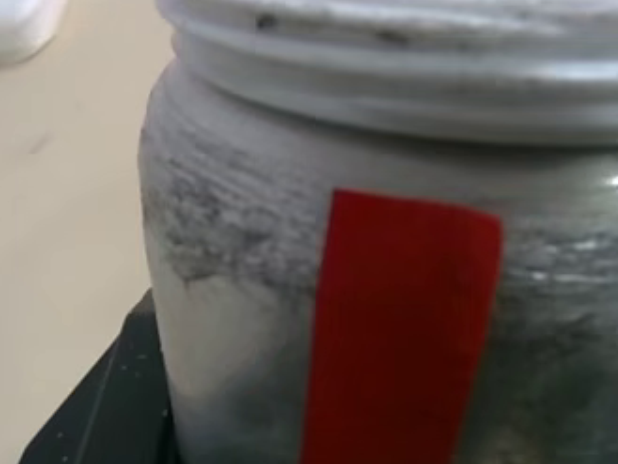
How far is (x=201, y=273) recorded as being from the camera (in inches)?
2.21

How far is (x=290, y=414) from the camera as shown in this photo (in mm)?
54

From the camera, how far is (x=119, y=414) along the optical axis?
0.064m

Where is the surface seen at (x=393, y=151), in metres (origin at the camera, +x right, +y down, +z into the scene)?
(0.006, -0.006, 0.053)

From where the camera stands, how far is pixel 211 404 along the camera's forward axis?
5.7cm

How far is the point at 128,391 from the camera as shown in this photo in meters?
0.066

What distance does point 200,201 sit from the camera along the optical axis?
0.056m

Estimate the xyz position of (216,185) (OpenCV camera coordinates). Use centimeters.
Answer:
(-0.7, -0.4, 5.6)

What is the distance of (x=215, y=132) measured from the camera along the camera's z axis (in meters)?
0.056

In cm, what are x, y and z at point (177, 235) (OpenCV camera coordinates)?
(-1.0, 0.0, 5.7)

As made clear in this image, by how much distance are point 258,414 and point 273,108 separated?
0.89 inches

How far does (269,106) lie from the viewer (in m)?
0.055

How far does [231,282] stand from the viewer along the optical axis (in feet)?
0.181
